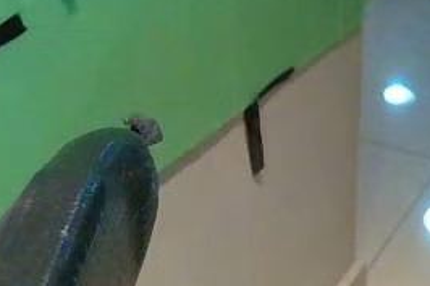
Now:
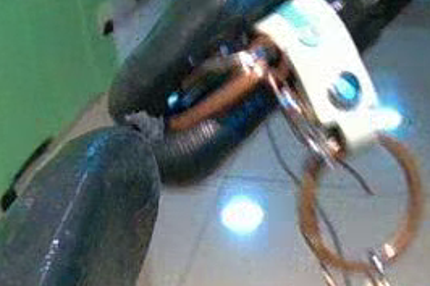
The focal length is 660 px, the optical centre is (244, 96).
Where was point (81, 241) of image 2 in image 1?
on the gripper
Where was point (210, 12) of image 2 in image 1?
moved
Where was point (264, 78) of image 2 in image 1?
moved
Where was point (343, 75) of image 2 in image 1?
moved
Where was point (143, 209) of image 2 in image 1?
on the gripper
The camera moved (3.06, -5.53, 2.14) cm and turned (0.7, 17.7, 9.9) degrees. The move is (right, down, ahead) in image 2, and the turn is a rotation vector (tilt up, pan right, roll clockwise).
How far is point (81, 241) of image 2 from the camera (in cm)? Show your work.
Same point in image 1: it moves with the camera, so can't triangulate
Depth by eye ≈ 6.9 cm
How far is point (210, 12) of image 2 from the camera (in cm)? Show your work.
Same point in image 1: it moved, so can't triangulate
Depth by eye ≈ 12.6 cm
